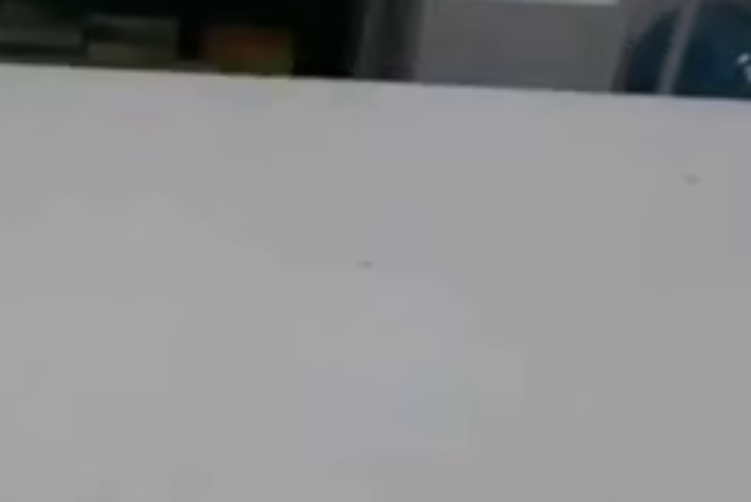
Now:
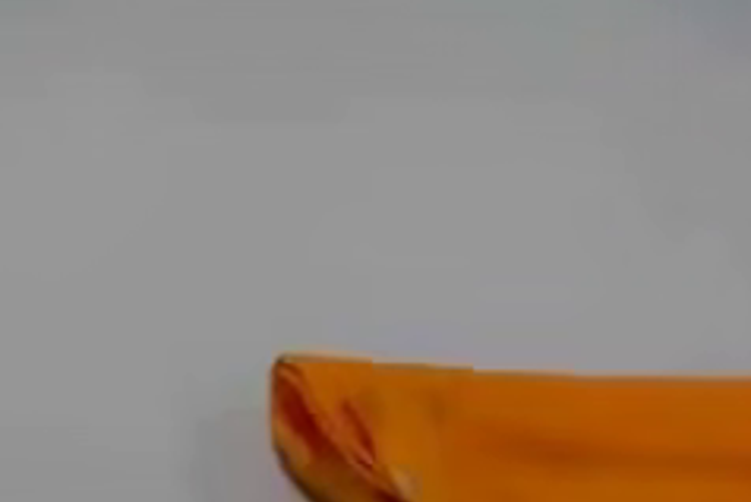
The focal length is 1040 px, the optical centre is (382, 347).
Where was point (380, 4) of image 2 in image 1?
[434, 285]
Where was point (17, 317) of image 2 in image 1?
out of view
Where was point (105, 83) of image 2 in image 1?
out of view
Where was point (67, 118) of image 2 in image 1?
out of view
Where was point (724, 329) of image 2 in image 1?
out of view
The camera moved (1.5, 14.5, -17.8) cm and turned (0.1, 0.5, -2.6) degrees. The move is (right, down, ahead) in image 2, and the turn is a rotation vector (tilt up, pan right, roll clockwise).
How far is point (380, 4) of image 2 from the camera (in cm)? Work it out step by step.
Same point in image 1: (434, 285)
Lens distortion: small
Without the rotation = (434, 285) rotated by (-0.1, -0.5, 2.6) degrees = (428, 289)
Shift in y = 289 - 4 = 285 px
Pixels from centre = 289 - 347 = -58 px
Depth = (focal length × move down - pixels from centre × move ahead) / shift = (1040 × 14.5 - (-58) × (-17.8)) / 285 = (15080 - 1032.4) / 285 = 14047.6 / 285 = 49.3 cm
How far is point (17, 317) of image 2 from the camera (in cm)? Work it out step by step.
Same point in image 1: out of view, so can't triangulate
Depth ≈ 29.3 cm
